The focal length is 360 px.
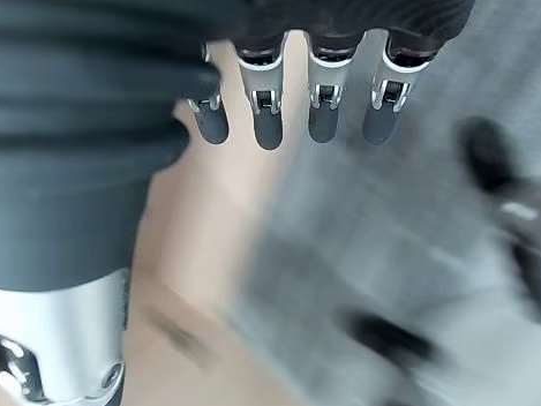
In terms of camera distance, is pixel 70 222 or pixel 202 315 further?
pixel 202 315

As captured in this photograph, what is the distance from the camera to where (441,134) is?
1.976 feet

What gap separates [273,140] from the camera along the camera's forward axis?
0.190m

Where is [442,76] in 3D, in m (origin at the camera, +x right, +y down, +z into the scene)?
(0.267, -0.196, 0.587)

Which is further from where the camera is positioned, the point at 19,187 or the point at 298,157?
the point at 298,157

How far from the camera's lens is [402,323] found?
0.680 meters

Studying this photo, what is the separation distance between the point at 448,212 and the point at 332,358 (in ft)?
1.226

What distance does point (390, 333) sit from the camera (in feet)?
2.270

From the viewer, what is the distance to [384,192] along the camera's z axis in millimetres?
650

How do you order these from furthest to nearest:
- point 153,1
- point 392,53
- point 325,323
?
1. point 325,323
2. point 392,53
3. point 153,1

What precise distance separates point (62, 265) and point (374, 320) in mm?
716

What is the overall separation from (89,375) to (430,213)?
2.069ft

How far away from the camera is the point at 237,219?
70.3cm

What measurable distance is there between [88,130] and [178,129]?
16mm

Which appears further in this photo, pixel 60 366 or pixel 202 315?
pixel 202 315

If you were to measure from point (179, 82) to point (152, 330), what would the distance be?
69.6 centimetres

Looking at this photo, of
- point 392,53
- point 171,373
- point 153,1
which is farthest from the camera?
point 171,373

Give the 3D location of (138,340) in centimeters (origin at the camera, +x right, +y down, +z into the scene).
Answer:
(-23.7, 24.8, 62.9)

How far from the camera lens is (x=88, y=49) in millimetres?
47

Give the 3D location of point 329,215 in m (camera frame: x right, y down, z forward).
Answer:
(0.112, 0.024, 0.697)

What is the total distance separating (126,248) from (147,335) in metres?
0.651

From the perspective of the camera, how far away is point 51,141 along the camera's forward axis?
0.168ft

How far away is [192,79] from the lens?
0.063 metres
